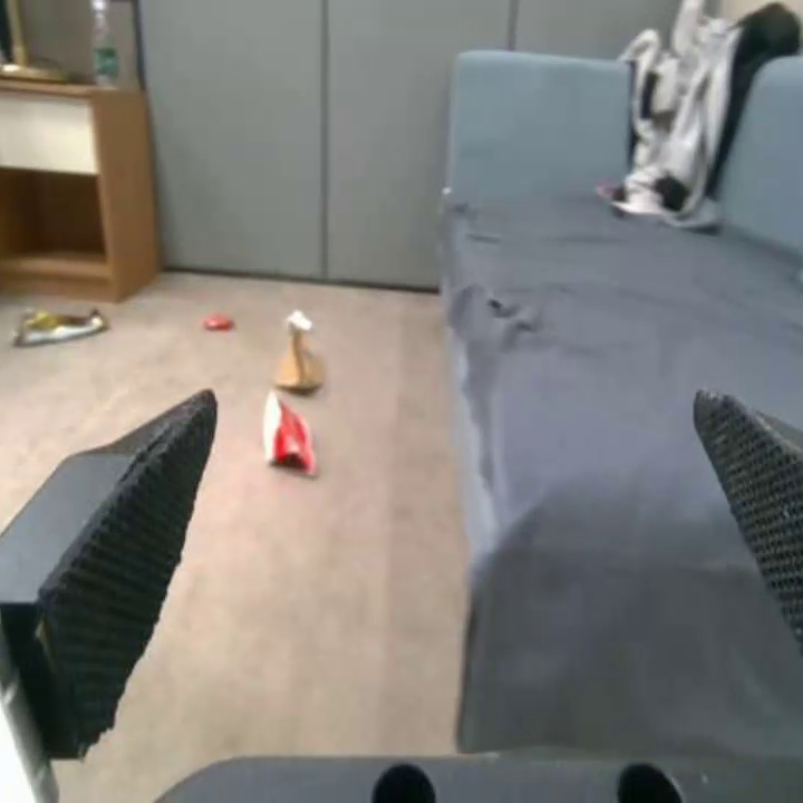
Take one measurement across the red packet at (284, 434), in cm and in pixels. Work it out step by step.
True size ≈ 8.2 cm
Edge pixels: (263, 434), (311, 434)
Size in the image = 311 - 263 = 48 px
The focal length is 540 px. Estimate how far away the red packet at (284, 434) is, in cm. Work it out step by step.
Depth = focal length * true size / size in the image = 540 * 8.2 / 48 = 92.2 cm
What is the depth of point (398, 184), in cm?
174.2
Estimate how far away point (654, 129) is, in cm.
144.7
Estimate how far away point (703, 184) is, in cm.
121.7
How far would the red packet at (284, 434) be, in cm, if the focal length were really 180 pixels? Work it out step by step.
Depth = focal length * true size / size in the image = 180 * 8.2 / 48 = 30.7 cm
